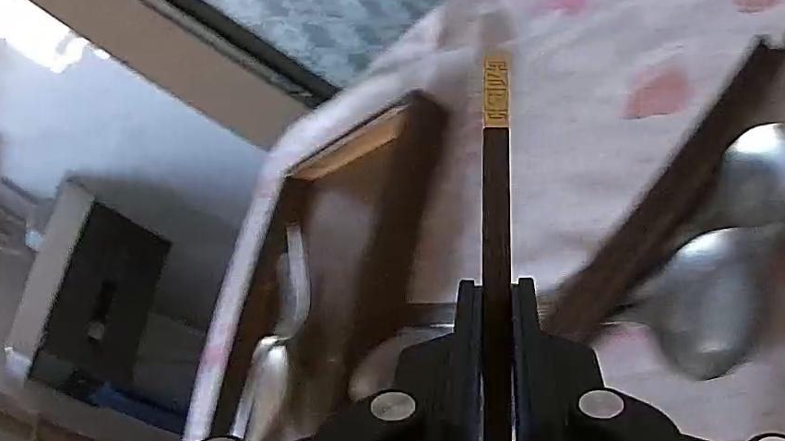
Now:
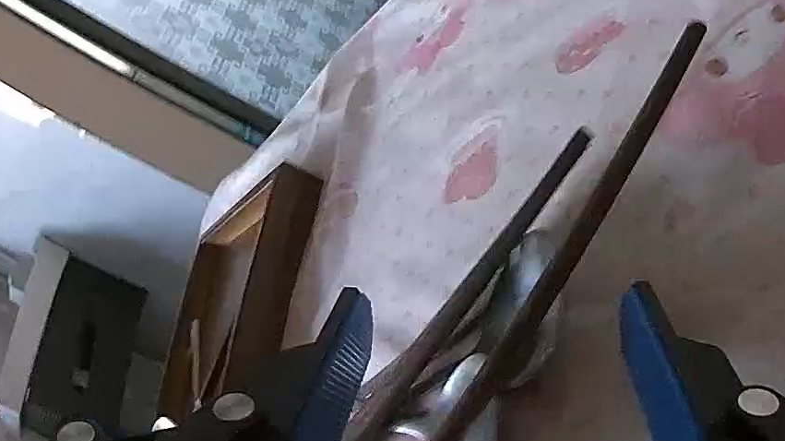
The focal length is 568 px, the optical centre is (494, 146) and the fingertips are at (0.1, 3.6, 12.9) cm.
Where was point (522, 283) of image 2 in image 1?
[778, 167]
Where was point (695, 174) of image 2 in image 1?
out of view
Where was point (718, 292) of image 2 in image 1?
out of view
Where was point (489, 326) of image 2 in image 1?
[712, 211]
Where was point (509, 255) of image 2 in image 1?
[722, 154]
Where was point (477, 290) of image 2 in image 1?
[680, 188]
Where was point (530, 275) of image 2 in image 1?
out of view
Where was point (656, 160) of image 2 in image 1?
out of view
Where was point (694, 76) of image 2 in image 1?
out of view
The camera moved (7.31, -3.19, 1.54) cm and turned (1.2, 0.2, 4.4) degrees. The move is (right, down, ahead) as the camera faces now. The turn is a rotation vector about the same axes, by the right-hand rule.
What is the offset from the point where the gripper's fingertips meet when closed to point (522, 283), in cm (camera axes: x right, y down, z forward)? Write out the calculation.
Match in image 1: (778, 167)
Lens distortion: too large to triangulate
Depth by eye: about 14.9 cm
Right of the camera = (x - centre x) * depth / focal length = (522 - 494) * 14.9 / 568 = 0.7 cm
Down from the camera = (y - centre y) * depth / focal length = (283 - 146) * 14.9 / 568 = 3.6 cm
Offset = (right, down, depth) - fingertips = (0.7, 3.6, 14.9) - (0.1, 3.6, 12.9) = (0.6, 0.0, 2.0) cm
Between the fingers? no
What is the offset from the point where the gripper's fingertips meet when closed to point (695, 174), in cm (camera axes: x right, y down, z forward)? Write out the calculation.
Match in image 1: out of view, so can't triangulate
Depth by eye: about 13.4 cm
Right of the camera: about 5.0 cm
Down from the camera: about 0.7 cm
Offset = (right, down, depth) - fingertips = (5.0, 0.7, 13.4) - (0.1, 3.6, 12.9) = (4.9, -2.9, 0.5) cm
Between the fingers? no
